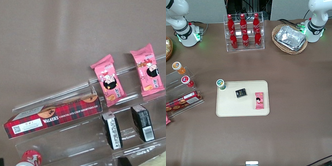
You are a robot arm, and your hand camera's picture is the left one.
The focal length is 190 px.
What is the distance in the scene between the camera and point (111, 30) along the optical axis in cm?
54.5

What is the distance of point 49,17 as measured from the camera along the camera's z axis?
21.26 inches

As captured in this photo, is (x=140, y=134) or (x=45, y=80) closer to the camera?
(x=140, y=134)

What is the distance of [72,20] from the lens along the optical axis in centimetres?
54.1

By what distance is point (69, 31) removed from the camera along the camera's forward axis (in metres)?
0.544

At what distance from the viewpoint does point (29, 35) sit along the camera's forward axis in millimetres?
544

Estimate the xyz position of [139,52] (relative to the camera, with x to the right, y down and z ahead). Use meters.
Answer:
(0.141, -0.077, 0.497)

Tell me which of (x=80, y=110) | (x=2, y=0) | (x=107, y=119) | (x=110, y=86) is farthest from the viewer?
(x=2, y=0)

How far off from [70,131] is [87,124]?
0.164ft

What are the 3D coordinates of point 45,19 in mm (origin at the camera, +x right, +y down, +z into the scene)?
(-103, -176, 540)

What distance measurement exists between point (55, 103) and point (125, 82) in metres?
0.205

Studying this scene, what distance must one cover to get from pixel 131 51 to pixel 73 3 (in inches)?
8.10

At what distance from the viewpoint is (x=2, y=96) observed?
0.559 metres

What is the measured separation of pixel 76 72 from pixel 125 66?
0.138 meters

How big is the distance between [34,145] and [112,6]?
44.9cm

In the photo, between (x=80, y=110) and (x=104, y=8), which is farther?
(x=104, y=8)

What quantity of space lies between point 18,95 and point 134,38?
0.367m

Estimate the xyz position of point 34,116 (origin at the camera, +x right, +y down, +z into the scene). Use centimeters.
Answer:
(-11.6, 8.0, 45.1)

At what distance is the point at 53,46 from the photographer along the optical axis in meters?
0.548

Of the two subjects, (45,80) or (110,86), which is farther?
(45,80)

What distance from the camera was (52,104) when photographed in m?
0.509

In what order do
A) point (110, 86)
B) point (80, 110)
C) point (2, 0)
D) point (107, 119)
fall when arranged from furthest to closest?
point (2, 0) > point (110, 86) > point (80, 110) > point (107, 119)

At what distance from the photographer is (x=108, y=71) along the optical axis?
0.488 meters
